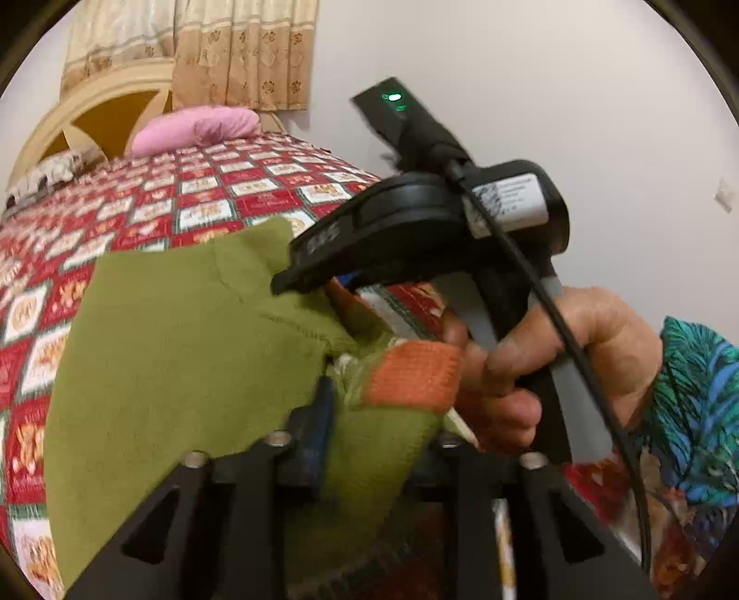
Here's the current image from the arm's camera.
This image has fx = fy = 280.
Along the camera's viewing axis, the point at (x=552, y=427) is 0.10 meters out.
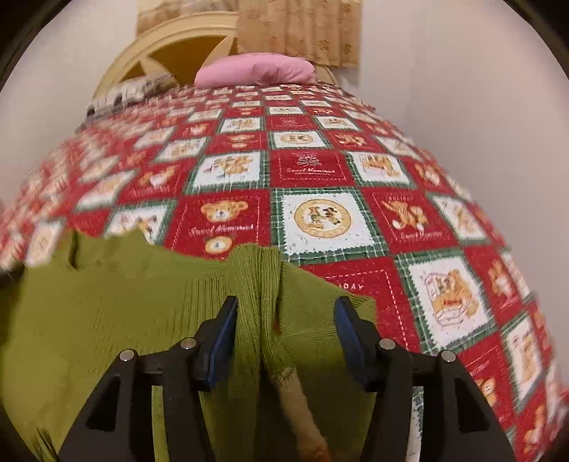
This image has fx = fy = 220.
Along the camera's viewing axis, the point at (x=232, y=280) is 0.14 meters out.
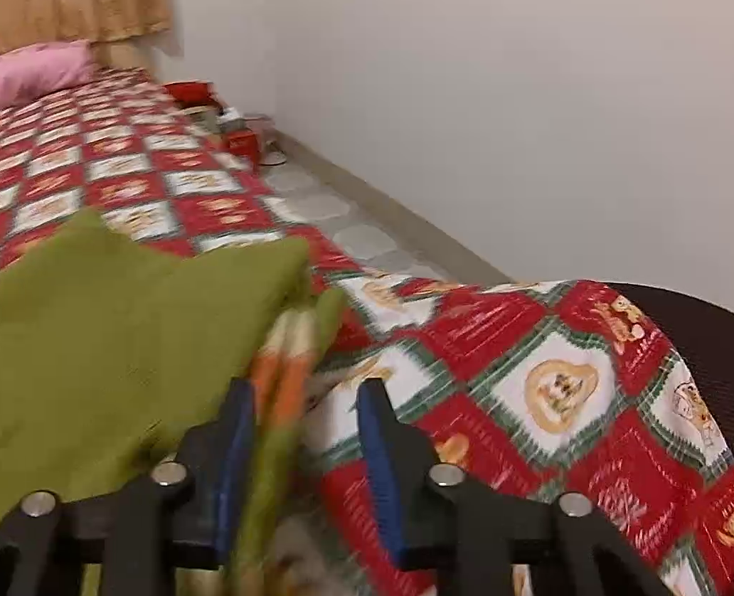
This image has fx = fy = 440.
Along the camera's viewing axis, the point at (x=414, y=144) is 1.38 meters out.
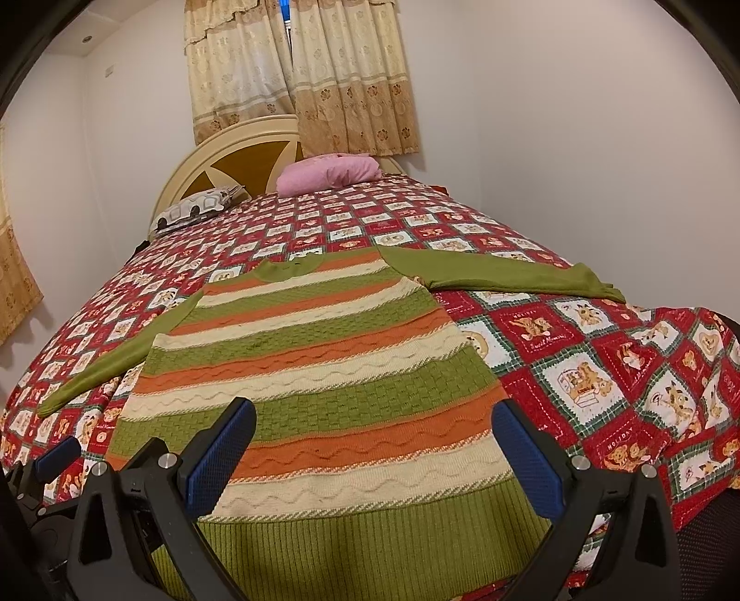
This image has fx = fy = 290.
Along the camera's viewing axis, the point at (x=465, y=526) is 0.15 meters out.
